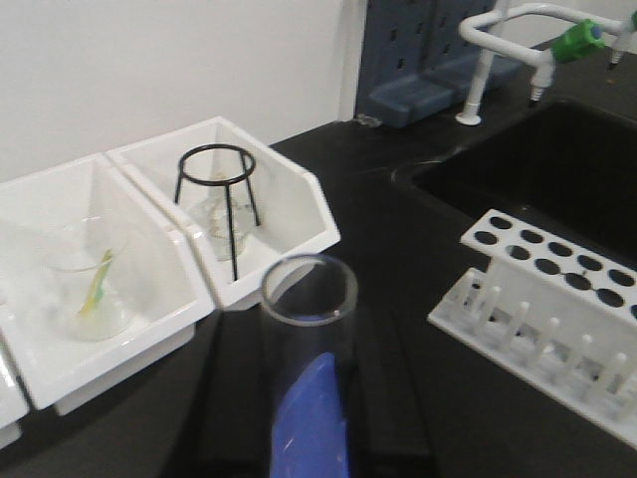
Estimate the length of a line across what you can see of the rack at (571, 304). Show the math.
True span ≈ 14.0 cm
Edges: (525, 380), (601, 256)
Span in the image = √((601 − 525)² + (380 − 256)²) = 145 px
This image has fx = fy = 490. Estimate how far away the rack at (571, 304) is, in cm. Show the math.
Distance = focal length × true span ÷ span in the image = 490 × 14.0 ÷ 145 = 47.3 cm
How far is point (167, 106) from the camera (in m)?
0.66
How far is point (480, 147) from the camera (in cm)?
86.5
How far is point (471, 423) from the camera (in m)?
0.08
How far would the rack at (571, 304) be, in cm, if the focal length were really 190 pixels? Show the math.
Distance = focal length × true span ÷ span in the image = 190 × 14.0 ÷ 145 = 18.3 cm
